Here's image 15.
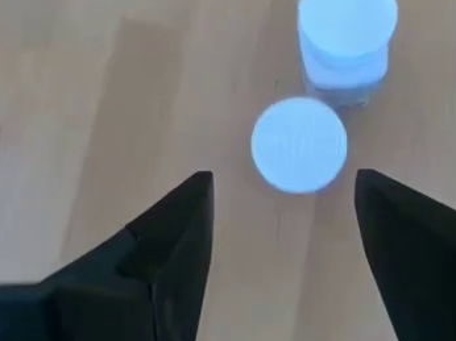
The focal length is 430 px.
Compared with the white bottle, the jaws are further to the left in the image.
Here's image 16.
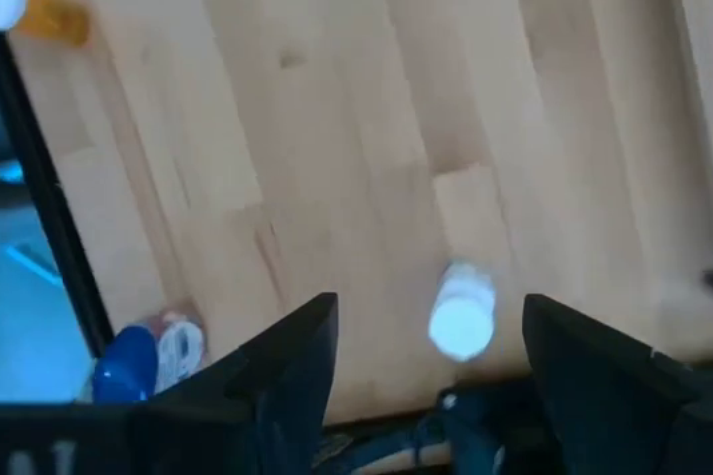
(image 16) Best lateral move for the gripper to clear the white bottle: left.
